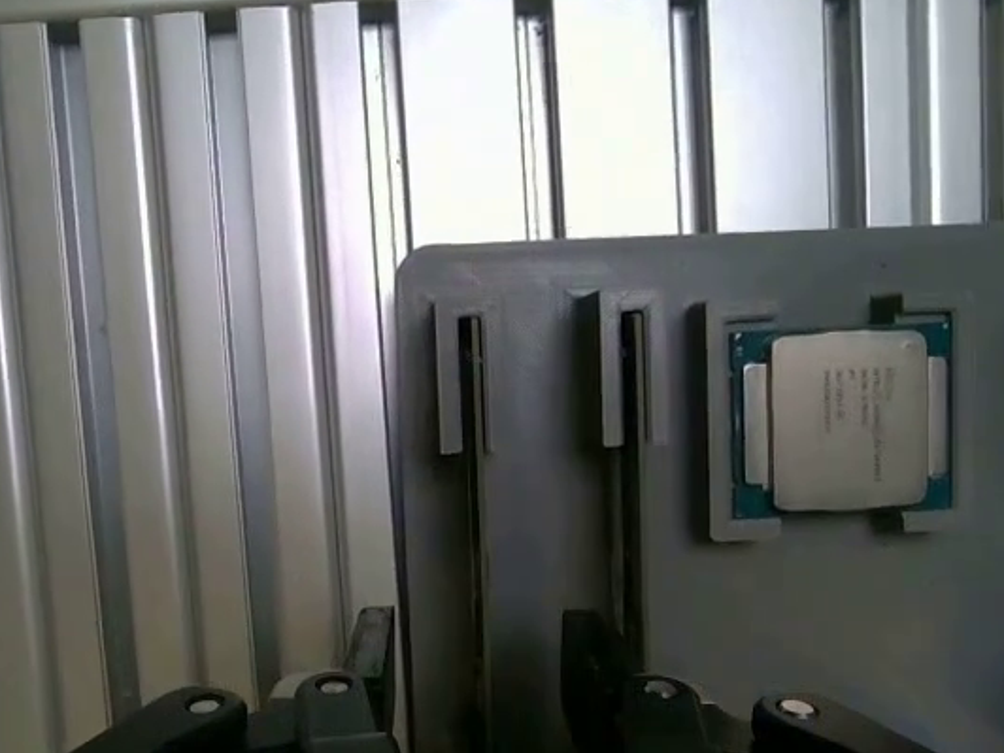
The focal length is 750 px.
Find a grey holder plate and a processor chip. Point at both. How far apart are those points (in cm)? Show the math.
Grey holder plate: pixel (565, 418), depth ≈ 18.6 cm
Processor chip: pixel (846, 389), depth ≈ 17.3 cm
Difference across the image ≈ 6.4 cm
Depth difference = 18.6 − 17.3 = 1.3 cm
Straight-line distance = √(difference across the image² + depth difference²) = √(6.4² + 1.3²) = 6.5 cm
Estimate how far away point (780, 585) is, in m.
0.189
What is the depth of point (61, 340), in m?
0.192
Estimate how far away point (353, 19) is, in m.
0.187
